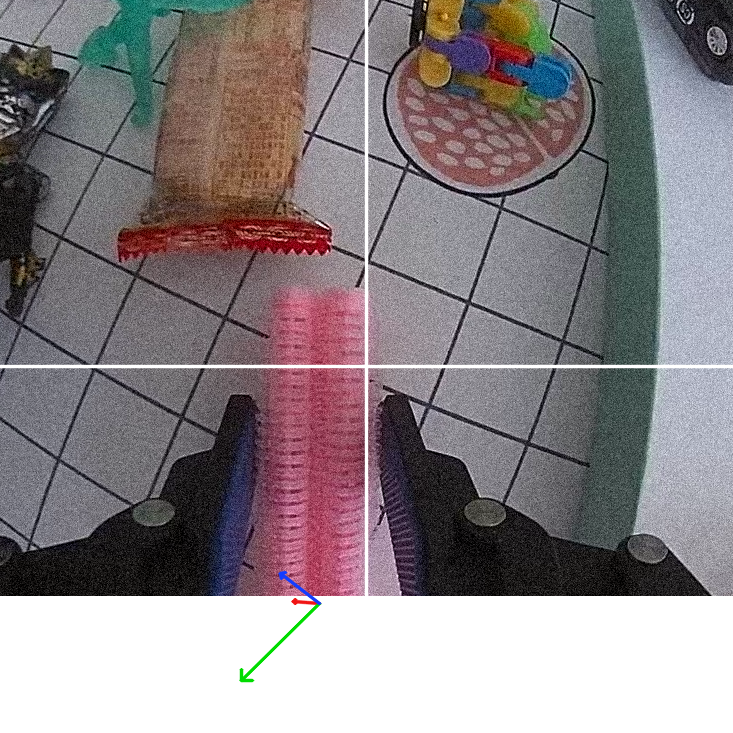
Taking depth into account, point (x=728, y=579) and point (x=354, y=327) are 0.149 metres apart.
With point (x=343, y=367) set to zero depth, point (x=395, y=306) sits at 0.037 metres.
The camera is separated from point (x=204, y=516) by 0.078 metres.
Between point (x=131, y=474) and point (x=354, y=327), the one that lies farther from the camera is point (x=131, y=474).
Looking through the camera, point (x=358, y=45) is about 0.159 metres away.
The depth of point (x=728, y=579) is 0.128 metres.
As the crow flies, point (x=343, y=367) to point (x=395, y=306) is 0.041 metres.
